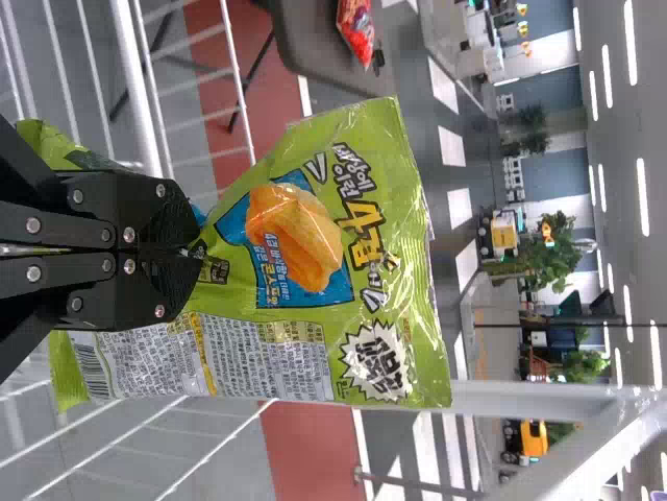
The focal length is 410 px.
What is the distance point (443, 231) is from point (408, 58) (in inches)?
83.58

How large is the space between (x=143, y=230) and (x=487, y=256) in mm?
7789

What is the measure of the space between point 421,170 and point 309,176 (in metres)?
4.724

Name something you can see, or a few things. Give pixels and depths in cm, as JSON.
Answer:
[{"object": "small red packet", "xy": [354, 29], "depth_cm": 106.9}]

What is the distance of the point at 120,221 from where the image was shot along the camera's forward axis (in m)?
0.129

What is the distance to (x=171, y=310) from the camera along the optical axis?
0.516 ft

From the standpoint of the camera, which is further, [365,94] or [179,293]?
[365,94]

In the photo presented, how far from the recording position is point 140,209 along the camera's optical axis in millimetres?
139

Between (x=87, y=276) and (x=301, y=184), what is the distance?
10.5cm

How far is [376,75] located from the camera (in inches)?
52.31

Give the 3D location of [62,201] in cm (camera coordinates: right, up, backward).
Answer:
(-7.6, 1.3, -11.3)

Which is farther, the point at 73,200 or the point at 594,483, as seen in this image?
the point at 594,483

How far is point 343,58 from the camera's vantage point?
1109mm

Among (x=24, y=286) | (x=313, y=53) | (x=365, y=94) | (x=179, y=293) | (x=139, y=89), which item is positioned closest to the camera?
(x=24, y=286)

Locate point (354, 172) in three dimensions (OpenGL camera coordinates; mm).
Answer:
(8, 35, -193)

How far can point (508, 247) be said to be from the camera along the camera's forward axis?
728.4 centimetres

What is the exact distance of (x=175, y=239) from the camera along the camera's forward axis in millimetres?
163

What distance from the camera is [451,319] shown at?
525.2cm
